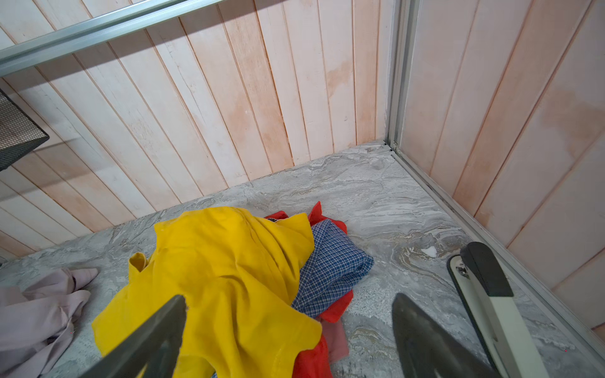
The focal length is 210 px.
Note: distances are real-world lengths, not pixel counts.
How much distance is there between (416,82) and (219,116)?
450mm

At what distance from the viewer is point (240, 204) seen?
0.530m

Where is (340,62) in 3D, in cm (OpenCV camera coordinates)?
(11.8, -25.8, 47.5)

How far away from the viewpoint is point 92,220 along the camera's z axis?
60.3 cm

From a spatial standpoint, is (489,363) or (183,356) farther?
(489,363)

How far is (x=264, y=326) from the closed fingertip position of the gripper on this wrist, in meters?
0.133

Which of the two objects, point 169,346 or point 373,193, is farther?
point 373,193

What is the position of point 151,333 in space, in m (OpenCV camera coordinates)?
(-0.046, 0.046, 0.071)

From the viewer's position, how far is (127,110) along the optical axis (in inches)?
18.22

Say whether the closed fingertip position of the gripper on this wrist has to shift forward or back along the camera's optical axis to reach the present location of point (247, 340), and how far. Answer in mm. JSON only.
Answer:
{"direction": "forward", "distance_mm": 109}

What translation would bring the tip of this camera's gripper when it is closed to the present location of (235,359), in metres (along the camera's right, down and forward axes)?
(-0.047, 0.101, 0.102)

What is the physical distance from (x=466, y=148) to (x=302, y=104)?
0.343 metres

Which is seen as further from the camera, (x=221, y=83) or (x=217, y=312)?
(x=221, y=83)

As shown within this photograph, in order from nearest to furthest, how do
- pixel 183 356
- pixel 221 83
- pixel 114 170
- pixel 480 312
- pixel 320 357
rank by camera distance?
pixel 183 356
pixel 320 357
pixel 480 312
pixel 221 83
pixel 114 170

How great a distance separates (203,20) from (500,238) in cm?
65.3

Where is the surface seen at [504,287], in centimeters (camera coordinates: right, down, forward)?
(25.1, 11.1, 24.4)

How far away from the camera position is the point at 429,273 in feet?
1.057

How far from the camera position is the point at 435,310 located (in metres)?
0.289

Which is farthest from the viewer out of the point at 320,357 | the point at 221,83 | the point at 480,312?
the point at 221,83

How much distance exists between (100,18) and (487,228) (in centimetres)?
74.8

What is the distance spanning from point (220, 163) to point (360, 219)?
378 millimetres

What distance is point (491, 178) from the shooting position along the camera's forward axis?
0.359 meters

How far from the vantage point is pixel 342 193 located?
47.3 centimetres

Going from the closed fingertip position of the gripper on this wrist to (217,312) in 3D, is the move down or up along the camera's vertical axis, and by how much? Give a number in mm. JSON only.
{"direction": "down", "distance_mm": 69}

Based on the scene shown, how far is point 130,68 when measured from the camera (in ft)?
1.378

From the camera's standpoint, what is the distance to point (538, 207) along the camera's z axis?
0.998 feet

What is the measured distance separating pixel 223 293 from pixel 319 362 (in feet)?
0.431
